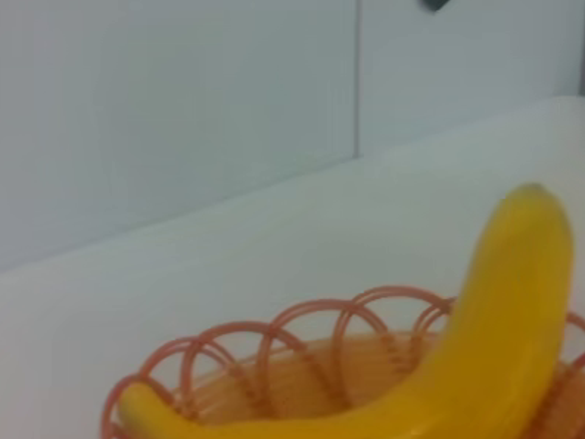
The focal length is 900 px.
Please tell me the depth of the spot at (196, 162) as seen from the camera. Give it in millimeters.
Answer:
585mm or so.
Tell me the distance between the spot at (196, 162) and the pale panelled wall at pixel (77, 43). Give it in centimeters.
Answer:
About 13cm apart.
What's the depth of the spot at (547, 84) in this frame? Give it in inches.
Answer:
Maybe 36in.
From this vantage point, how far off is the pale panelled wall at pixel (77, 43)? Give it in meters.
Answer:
The depth is 0.49m.
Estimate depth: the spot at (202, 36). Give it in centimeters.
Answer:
The spot at (202, 36) sits about 56cm away.
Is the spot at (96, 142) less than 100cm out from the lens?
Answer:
Yep
